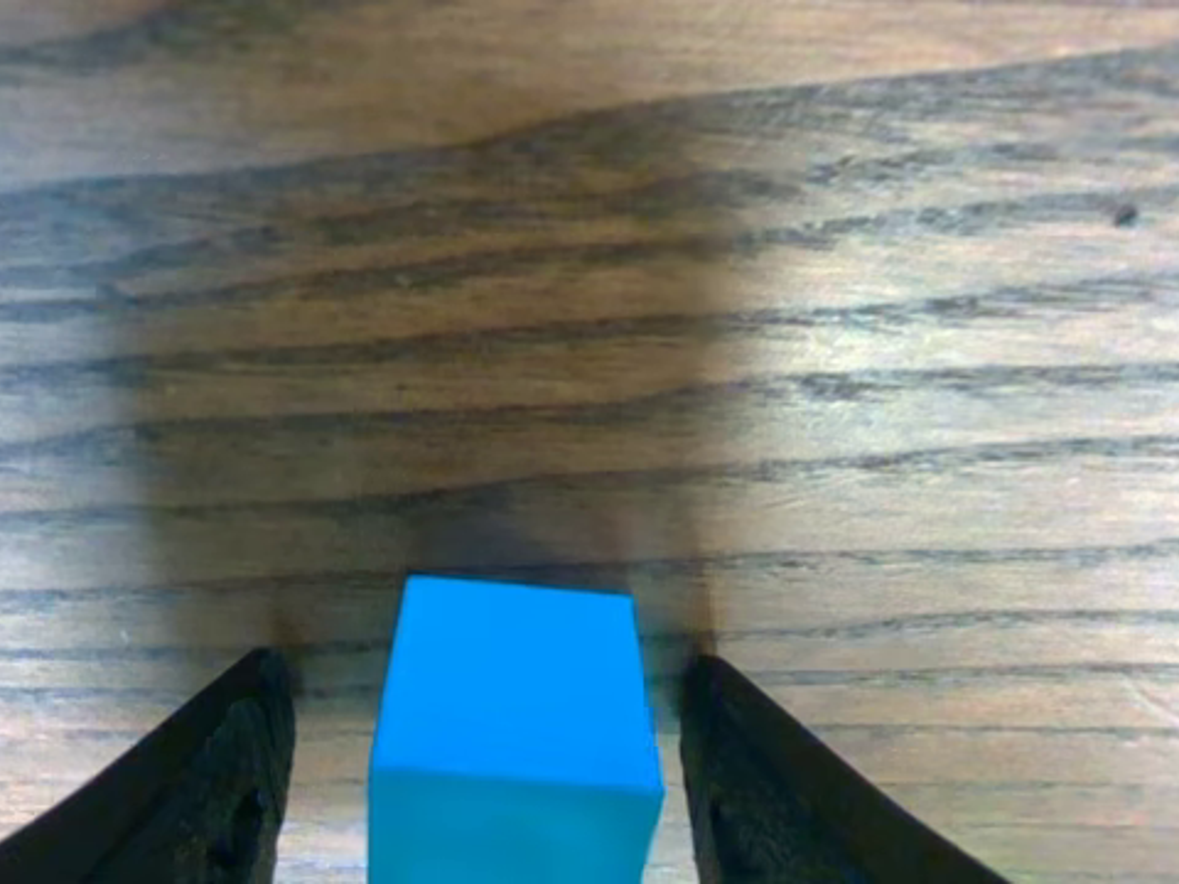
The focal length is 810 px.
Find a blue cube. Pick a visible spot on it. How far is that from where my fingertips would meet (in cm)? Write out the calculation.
Where the fingertips would meet: at (484, 697), depth ≈ 9.9 cm
Blue cube: at (517, 787), depth ≈ 6.8 cm
Ahead = object depth - fingertip depth = 6.8 - 9.9 = -3.1 cm
Right of the fingertips ≈ 0.3 cm
Down from the fingertips ≈ -0.2 cm
Total distance = √(ahead² + right² + down²) = √((-3.1)² + 0.3² + (-0.2)²) = 3.1 cm
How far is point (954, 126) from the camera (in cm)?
6.6
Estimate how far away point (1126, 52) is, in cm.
6.3
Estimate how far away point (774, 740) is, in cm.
7.1
